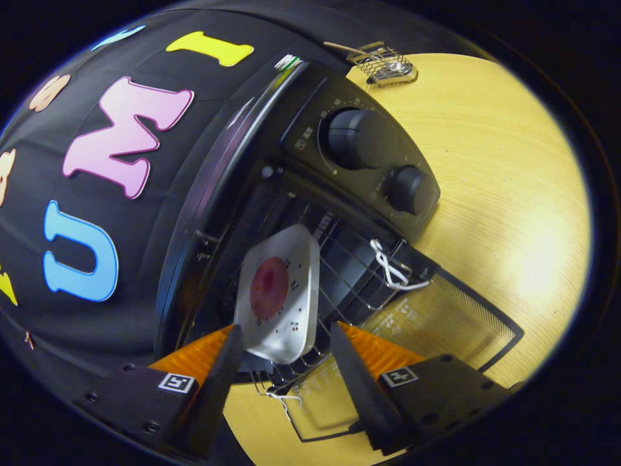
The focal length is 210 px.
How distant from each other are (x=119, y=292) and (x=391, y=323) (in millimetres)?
698

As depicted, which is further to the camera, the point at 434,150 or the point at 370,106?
the point at 434,150

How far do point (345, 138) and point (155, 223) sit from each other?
0.563 metres

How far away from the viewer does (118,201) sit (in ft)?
1.249

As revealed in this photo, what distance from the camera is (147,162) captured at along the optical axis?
1.316ft

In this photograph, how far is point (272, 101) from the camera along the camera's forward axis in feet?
0.237

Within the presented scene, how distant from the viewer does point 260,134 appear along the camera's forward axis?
77 mm

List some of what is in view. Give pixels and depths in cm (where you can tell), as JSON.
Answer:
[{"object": "wire rack", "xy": [350, 284]}, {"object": "light wooden table", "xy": [512, 193]}, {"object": "black toaster oven", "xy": [229, 193], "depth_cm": 8.3}, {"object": "small wire basket", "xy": [383, 64]}, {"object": "white square plate", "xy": [293, 259]}, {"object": "white cord", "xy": [389, 269]}]

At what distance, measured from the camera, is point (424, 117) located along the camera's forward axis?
228mm

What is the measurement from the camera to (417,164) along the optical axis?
0.434 ft

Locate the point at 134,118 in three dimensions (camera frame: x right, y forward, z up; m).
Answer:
(-0.455, 0.335, 0.371)

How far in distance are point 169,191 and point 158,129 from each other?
212mm

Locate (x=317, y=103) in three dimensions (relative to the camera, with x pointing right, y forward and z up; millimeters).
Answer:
(6, 80, 68)

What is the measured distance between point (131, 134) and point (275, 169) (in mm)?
587

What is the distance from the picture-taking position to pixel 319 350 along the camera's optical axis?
0.173 metres

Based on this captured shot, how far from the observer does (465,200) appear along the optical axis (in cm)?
16.9

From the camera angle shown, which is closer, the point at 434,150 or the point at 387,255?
the point at 387,255

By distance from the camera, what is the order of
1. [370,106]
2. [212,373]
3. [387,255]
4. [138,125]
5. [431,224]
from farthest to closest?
[138,125], [431,224], [387,255], [370,106], [212,373]
